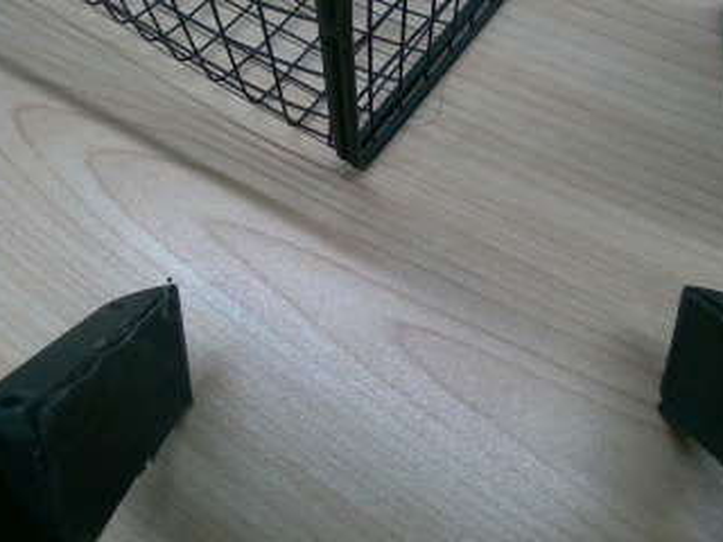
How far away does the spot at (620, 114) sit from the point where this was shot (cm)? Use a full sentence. The distance from the camera to the spot at (620, 114) is 12.4 cm.
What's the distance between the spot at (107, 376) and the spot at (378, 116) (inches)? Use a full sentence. The straight-line distance between the spot at (107, 376) and the spot at (378, 116) is 3.4 in.
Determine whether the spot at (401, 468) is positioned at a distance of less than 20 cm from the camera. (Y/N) Y.
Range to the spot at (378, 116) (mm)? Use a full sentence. Along the camera's viewing axis, the spot at (378, 116) is 122 mm out.
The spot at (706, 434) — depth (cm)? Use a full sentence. The range from the camera to the spot at (706, 434) is 7.3 cm.
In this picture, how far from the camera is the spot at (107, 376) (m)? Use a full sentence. In this image, the depth of the spot at (107, 376) is roughly 0.064 m.
